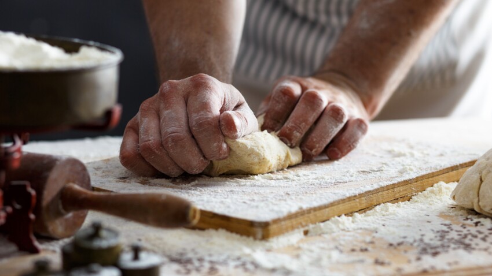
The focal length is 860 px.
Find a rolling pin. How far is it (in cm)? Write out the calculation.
Location: (79, 198)
Edges: (6, 179), (197, 220)
Span in the image = √((197 − 6)² + (220 − 179)²) = 195 px
True span ≈ 16.4 cm
Distance = focal length × true span ÷ span in the image = 860 × 16.4 ÷ 195 = 72.3 cm
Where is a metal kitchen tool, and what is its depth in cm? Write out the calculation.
Location: (92, 247)
Edges: (62, 257), (119, 238)
Span in the image = √((119 − 62)² + (257 − 238)²) = 60 px
True span ≈ 4.6 cm
Distance = focal length × true span ÷ span in the image = 860 × 4.6 ÷ 60 = 65.9 cm
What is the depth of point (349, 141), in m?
1.007
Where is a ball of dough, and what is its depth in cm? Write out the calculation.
Location: (255, 156)
Edges: (205, 168), (298, 148)
Span in the image = √((298 − 205)² + (168 − 148)²) = 95 px
True span ≈ 10.1 cm
Distance = focal length × true span ÷ span in the image = 860 × 10.1 ÷ 95 = 91.4 cm
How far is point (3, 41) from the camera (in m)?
0.676
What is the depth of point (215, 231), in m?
0.771
